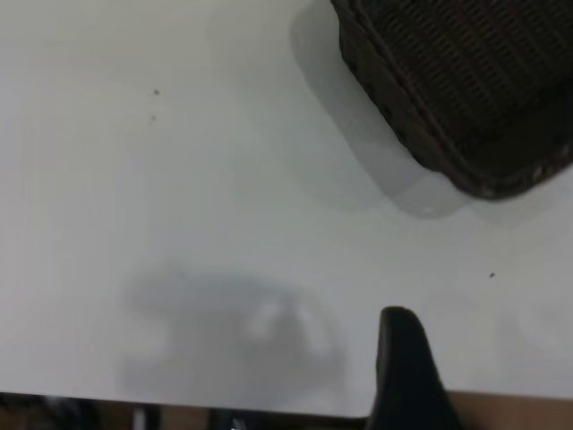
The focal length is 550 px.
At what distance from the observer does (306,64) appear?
44.2cm

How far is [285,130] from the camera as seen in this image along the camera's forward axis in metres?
0.432

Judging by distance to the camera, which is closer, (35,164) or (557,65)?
(35,164)

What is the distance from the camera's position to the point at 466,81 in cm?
44.4

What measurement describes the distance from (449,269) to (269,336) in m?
0.149

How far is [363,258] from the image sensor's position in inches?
16.67

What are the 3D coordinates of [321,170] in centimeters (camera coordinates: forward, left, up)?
(43.0, -2.3, 4.0)

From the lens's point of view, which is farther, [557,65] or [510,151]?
[557,65]

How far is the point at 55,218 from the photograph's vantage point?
40.3 cm

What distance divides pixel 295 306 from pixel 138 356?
11.9 cm

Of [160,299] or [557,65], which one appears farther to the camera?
[557,65]

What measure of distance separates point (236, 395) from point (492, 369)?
330 mm

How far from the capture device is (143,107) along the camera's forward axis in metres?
0.422

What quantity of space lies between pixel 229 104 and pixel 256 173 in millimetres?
59

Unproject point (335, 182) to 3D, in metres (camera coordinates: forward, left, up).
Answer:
(0.430, -0.034, 0.031)

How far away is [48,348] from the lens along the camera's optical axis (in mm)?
390

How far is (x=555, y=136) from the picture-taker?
0.377 m

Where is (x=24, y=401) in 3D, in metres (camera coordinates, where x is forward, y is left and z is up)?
(0.387, 0.187, -0.126)

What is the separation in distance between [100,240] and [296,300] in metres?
0.151

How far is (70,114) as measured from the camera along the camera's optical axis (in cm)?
41.5

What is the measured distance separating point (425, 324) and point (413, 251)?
2.24 inches
